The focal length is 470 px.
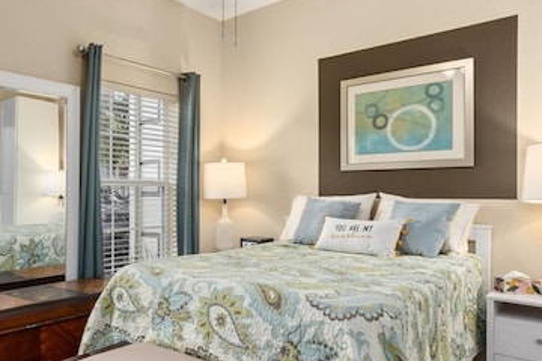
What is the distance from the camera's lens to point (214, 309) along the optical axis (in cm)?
184

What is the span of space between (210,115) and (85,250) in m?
1.83

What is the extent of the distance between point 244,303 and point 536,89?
2363 mm

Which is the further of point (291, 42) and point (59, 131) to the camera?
point (291, 42)

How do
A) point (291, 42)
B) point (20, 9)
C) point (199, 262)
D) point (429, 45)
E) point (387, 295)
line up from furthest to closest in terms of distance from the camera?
point (291, 42) > point (429, 45) > point (20, 9) > point (199, 262) > point (387, 295)

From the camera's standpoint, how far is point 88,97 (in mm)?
3130

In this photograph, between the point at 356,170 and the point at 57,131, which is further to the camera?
the point at 356,170

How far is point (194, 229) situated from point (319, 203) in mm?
1140

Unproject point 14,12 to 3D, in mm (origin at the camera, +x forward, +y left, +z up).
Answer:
(2806, 1645, 1076)

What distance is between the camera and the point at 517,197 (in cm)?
312

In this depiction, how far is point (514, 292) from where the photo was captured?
9.03ft

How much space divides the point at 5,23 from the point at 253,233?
2.62 meters

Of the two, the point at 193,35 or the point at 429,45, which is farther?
the point at 193,35

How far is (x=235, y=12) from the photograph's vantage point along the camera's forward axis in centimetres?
435

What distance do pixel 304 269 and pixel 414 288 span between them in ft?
1.71

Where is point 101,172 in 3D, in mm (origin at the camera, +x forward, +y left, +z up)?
(3321, 1266, 62)

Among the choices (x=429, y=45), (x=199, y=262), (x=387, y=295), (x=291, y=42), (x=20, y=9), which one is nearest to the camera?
(x=387, y=295)

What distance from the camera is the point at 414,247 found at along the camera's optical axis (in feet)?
9.49

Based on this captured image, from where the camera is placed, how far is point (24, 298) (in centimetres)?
242

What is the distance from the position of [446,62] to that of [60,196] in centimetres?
278

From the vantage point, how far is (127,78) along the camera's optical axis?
3.57m

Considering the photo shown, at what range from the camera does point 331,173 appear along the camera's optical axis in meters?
3.83

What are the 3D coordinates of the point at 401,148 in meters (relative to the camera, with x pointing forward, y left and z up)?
(3.51, -0.91, 0.23)
